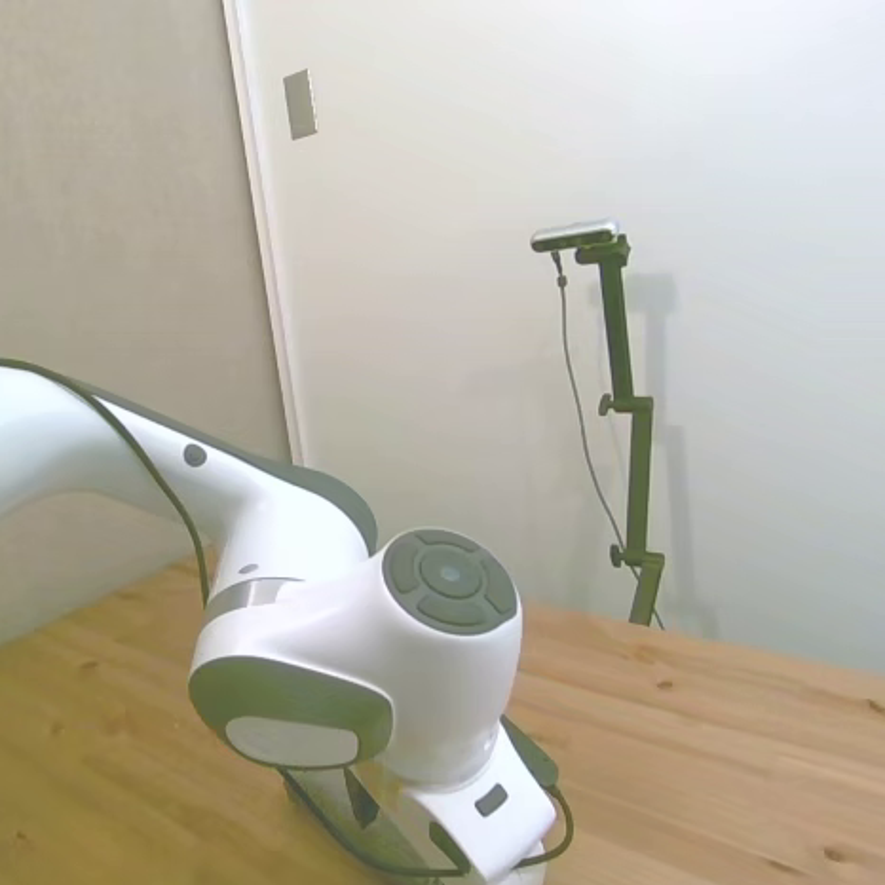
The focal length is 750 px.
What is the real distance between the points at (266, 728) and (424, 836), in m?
0.183
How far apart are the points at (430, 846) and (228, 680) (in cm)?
21.8
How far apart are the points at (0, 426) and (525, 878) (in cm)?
38.7
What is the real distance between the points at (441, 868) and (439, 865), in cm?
0.3
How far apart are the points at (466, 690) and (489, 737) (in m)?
0.076
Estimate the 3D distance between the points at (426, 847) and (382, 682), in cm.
19.5
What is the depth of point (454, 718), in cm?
38.8
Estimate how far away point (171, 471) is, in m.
0.440
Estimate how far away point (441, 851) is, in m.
0.482
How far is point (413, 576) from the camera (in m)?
0.368
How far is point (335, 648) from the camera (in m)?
0.374
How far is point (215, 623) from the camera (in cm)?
40.4
